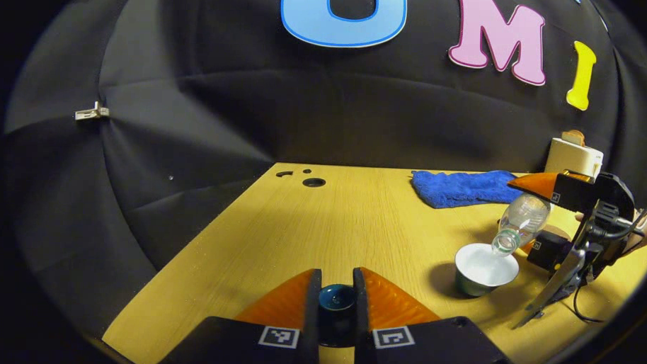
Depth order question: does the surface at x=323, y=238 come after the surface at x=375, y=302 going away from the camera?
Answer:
Yep
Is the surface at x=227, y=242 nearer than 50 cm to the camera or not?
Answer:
Yep
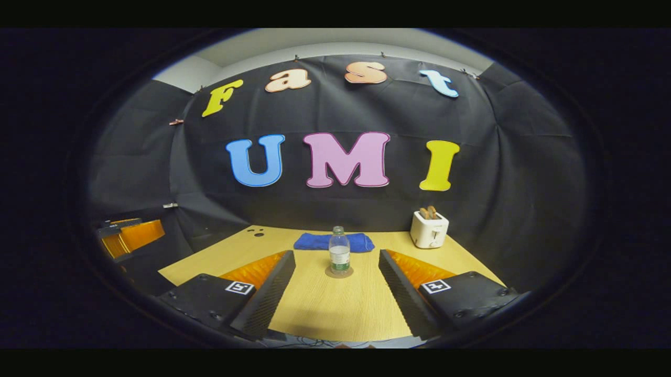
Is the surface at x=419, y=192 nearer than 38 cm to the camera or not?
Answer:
Nope
